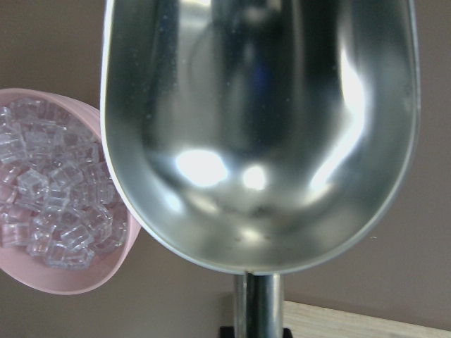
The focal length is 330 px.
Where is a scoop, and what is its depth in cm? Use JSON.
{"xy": [261, 119], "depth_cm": 12.1}
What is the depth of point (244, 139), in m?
0.121
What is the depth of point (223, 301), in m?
0.406
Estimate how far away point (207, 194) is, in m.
0.115
